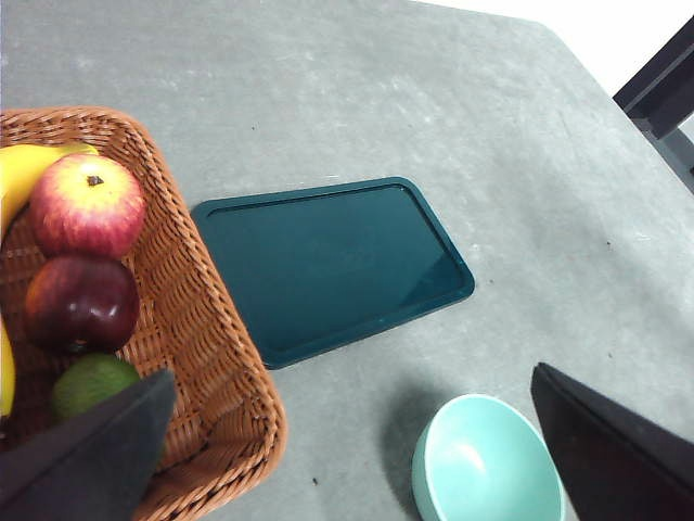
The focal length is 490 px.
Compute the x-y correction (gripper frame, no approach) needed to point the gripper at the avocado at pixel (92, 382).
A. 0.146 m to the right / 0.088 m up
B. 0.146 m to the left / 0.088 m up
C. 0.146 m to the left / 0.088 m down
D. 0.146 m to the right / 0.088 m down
C. 0.146 m to the left / 0.088 m down

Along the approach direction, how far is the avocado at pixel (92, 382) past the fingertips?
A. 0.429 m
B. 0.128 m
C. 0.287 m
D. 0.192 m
B. 0.128 m

